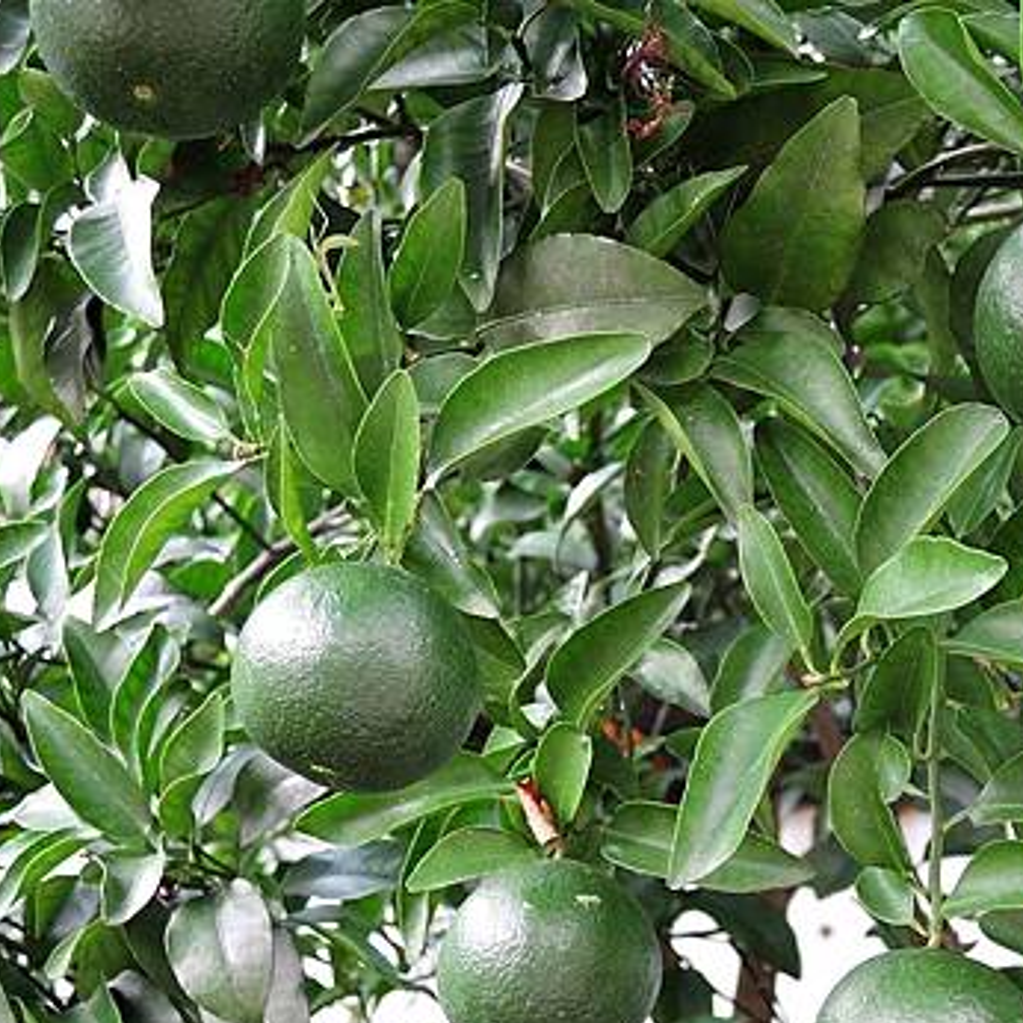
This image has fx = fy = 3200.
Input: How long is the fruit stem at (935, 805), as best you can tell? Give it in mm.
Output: 85 mm.
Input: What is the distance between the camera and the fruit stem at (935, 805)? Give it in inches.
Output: 35.1 in.
